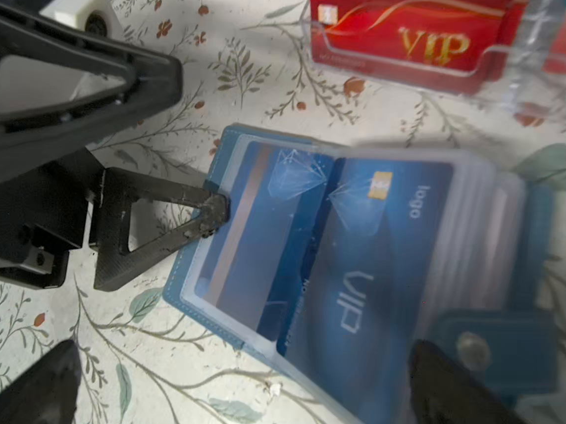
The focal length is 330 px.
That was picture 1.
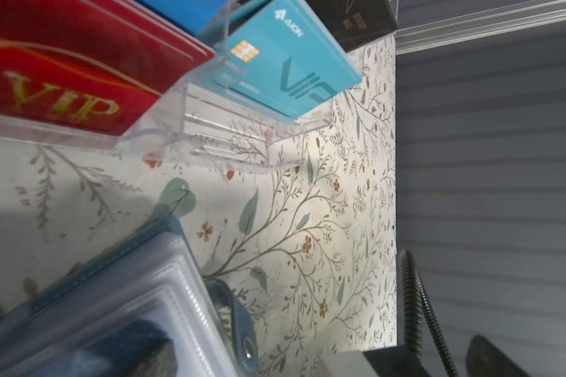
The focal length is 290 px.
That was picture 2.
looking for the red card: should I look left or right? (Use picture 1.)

Right.

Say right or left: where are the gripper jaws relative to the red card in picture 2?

Right.

